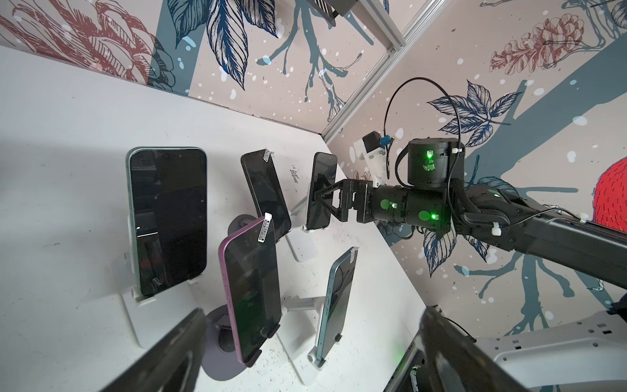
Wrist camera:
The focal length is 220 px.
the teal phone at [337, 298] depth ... 30 cm.
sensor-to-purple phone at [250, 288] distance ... 24 cm.
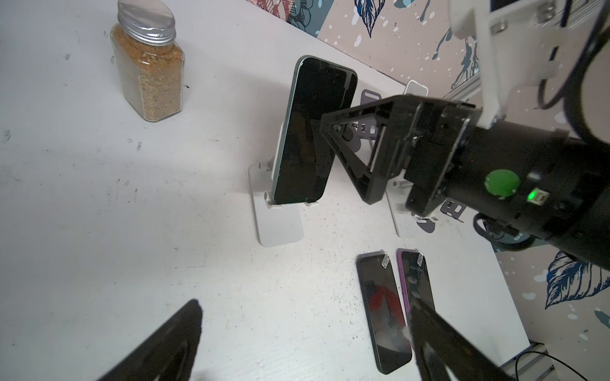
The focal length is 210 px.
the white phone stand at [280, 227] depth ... 30 cm.
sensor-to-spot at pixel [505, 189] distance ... 12 cm.
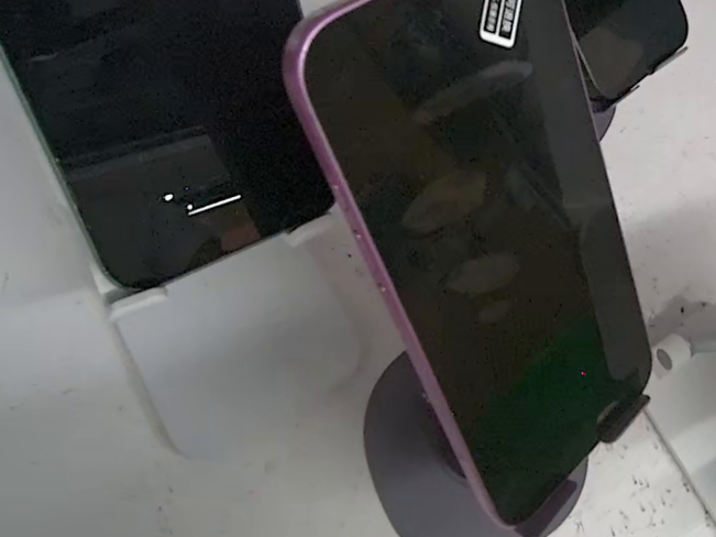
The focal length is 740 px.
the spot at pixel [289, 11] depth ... 22 cm.
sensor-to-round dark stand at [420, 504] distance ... 28 cm.
